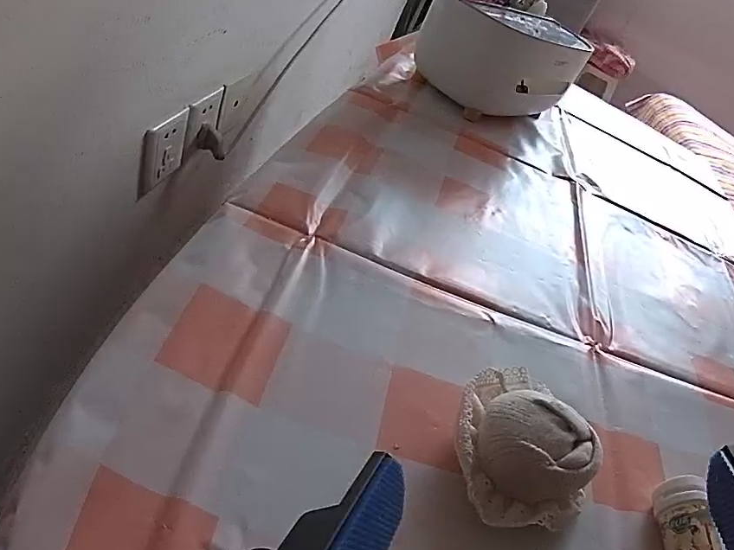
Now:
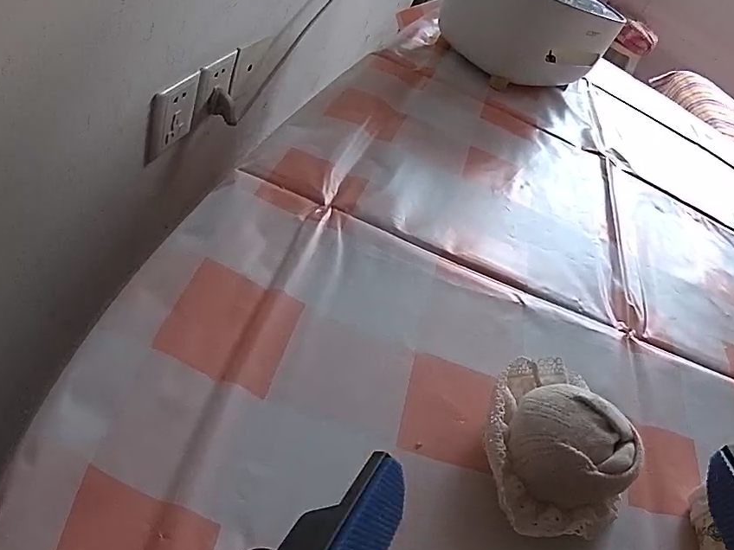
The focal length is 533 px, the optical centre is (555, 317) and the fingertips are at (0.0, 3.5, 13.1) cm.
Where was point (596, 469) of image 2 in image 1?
[555, 465]
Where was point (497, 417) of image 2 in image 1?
[465, 420]
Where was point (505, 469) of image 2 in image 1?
[474, 467]
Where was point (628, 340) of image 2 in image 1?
[594, 352]
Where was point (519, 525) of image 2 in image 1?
[487, 517]
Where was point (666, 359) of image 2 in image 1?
[632, 370]
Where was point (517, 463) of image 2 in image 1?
[484, 461]
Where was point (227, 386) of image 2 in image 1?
[224, 396]
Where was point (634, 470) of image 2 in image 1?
[593, 466]
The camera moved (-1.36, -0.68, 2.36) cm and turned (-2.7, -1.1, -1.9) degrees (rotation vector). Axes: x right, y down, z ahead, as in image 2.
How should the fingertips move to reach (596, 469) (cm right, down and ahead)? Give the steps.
Match in image 1: (555, 465)
Lens distortion: small
Without the rotation = (555, 465) rotated by (2.7, 1.1, 1.9) degrees = (561, 438)
Shift in x = 561 - 596 = -35 px
Pixels from centre = 561 - 555 = 6 px
Depth = (focal length * move right - pixels from centre * move ahead) / shift = (533 * (-1.36) - 6 * 2.36) / (-35) = (-724.88 - 14.16) / (-35) = -739.04 / (-35) = 21.1 cm
Right of the camera ~ 1.7 cm
Down from the camera ~ 6.2 cm
Offset = (right, down, depth) - fingertips = (1.7, 6.2, 21.1) - (0.0, 3.5, 13.1) = (1.7, 2.7, 8.0) cm
Between the fingers? no
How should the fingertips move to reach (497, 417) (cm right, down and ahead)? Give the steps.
Match in image 1: (465, 420)
Lens distortion: small
Without the rotation = (465, 420) rotated by (2.7, 1.1, 1.9) degrees = (473, 391)
Shift in y = 391 - 417 = -26 px
Pixels from centre = 391 - 317 = 74 px
Depth = (focal length * move down - pixels from centre * move ahead) / shift = (533 * (-0.68) - 74 * 2.36) / (-26) = (-362.44 - 174.64) / (-26) = -537.08 / (-26) = 20.7 cm
Right of the camera = (x - centre x) * depth / focal length = (497 - 555) * 20.7 / 533 = -2.3 cm
Down from the camera = (y - centre y) * depth / focal length = (417 - 317) * 20.7 / 533 = 3.9 cm
Offset = (right, down, depth) - fingertips = (-2.3, 3.9, 20.7) - (0.0, 3.5, 13.1) = (-2.3, 0.4, 7.6) cm
Between the fingers? no
